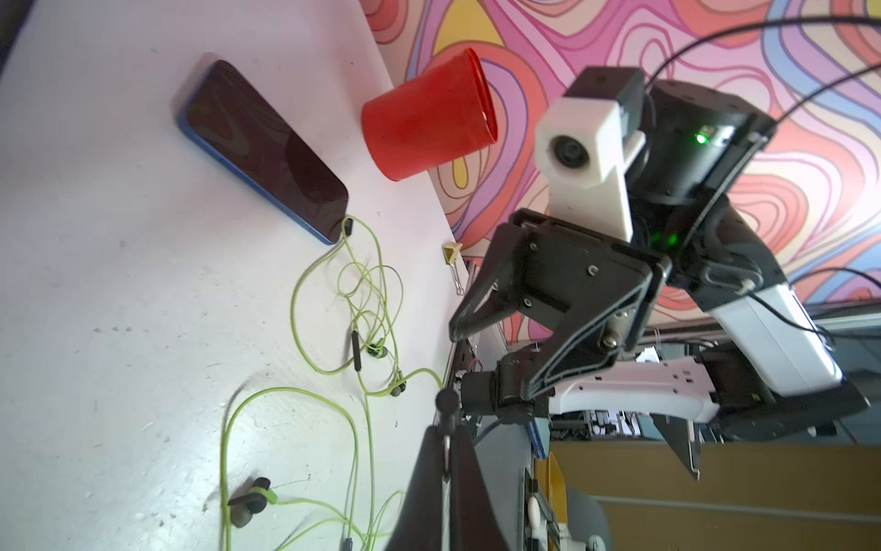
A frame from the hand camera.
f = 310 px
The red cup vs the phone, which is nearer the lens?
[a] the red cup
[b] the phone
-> b
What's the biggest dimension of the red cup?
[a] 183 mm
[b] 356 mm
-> a
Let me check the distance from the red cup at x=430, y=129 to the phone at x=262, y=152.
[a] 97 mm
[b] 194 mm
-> b
